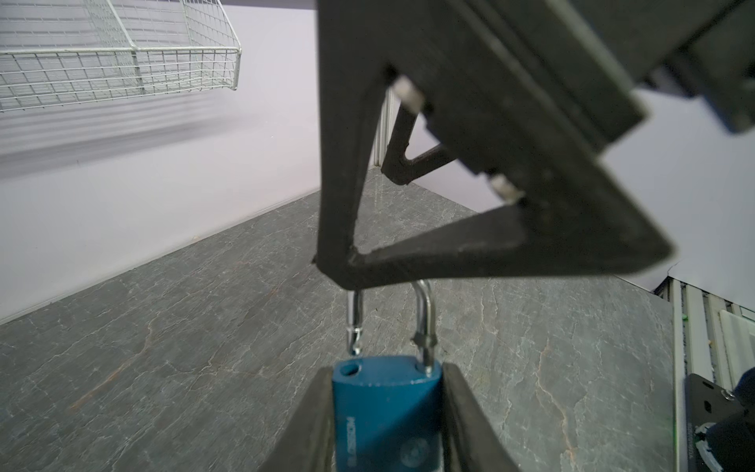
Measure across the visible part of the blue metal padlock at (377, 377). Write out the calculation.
Real size ≈ 3.5 cm
Opposite edges: (332, 380), (441, 375)
Apparent size = √((441 - 332)² + (380 - 375)²) = 109 px
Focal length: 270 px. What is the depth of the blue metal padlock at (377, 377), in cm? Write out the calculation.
Distance = focal length × real size / apparent size = 270 × 3.5 / 109 = 8.7 cm
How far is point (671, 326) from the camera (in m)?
0.42
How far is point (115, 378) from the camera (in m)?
0.32
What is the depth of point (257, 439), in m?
0.28
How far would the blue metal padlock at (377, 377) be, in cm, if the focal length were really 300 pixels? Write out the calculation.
Distance = focal length × real size / apparent size = 300 × 3.5 / 109 = 9.6 cm
